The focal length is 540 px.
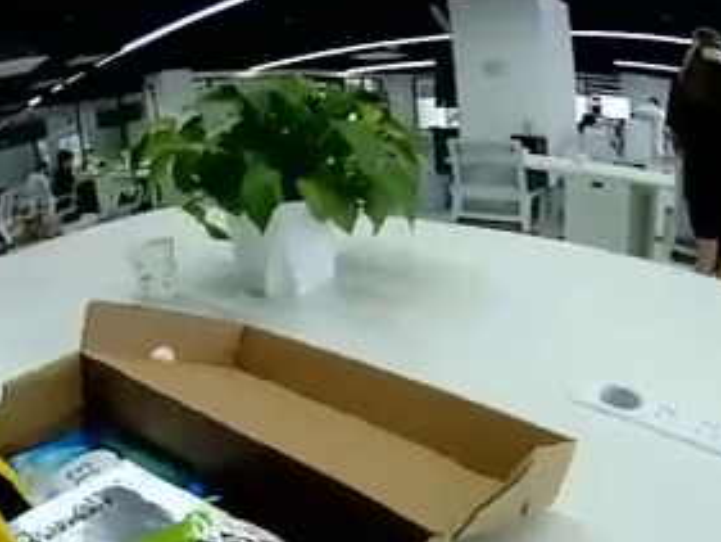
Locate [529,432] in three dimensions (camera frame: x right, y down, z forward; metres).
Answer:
(0.105, 0.091, 0.307)

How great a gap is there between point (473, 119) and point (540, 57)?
0.995m

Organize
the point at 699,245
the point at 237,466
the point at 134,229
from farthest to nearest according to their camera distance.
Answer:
the point at 699,245 > the point at 134,229 > the point at 237,466

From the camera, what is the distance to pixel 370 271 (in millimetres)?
831

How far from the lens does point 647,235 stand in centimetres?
303.6

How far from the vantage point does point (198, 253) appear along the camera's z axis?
1.043 m

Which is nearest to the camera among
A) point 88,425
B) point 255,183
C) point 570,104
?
point 88,425

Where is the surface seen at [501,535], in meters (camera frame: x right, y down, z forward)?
(0.088, 0.147, 0.282)

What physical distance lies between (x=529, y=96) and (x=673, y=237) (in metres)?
2.902

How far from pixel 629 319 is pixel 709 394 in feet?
0.641

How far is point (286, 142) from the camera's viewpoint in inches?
25.20

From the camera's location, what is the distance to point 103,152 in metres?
5.905

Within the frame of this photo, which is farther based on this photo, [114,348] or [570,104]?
[570,104]

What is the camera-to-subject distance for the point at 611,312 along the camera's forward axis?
65.4 centimetres

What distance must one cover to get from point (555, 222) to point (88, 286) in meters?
3.026

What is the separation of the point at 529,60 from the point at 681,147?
3.118m

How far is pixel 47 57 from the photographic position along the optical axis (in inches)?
195.47

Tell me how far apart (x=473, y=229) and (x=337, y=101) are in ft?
1.830

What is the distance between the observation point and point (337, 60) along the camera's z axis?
627.4 centimetres

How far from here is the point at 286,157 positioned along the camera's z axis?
64.2cm

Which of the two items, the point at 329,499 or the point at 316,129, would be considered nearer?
the point at 329,499

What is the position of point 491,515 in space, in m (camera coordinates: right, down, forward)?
(0.051, 0.085, 0.179)

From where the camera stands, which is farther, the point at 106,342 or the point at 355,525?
the point at 106,342
